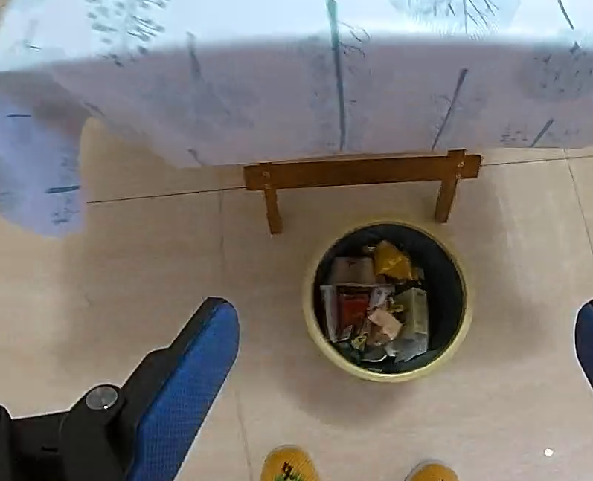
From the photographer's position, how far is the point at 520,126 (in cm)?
35.2

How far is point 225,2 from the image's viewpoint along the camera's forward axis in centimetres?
26.7

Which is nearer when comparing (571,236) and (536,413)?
(536,413)

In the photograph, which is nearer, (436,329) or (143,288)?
(436,329)

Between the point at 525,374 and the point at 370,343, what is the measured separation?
372 mm

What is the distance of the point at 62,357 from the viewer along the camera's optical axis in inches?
34.92

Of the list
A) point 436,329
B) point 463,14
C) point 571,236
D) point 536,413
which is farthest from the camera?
point 571,236

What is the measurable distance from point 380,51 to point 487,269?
0.722 m

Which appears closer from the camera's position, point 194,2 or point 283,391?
point 194,2

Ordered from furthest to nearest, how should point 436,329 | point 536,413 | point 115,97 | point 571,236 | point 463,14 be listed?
point 571,236, point 536,413, point 436,329, point 115,97, point 463,14

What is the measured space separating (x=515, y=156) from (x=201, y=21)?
0.873 metres

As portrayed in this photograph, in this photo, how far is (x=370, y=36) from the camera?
25.7 cm

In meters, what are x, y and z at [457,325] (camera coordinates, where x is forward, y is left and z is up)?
(0.634, -0.229, -0.129)

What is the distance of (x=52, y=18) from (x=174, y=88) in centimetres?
11.7

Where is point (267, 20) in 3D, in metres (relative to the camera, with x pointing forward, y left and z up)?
(0.261, 0.023, 0.134)

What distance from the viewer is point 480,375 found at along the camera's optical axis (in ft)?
2.700

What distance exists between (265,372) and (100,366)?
0.354m

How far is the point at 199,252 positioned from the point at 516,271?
2.148 ft

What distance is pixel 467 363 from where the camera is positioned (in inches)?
32.75

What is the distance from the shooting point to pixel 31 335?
901 millimetres

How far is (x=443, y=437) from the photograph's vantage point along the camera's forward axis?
79.9 cm

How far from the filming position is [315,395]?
841mm

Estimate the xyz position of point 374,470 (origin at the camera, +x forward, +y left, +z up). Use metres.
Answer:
(0.795, -0.126, -0.447)
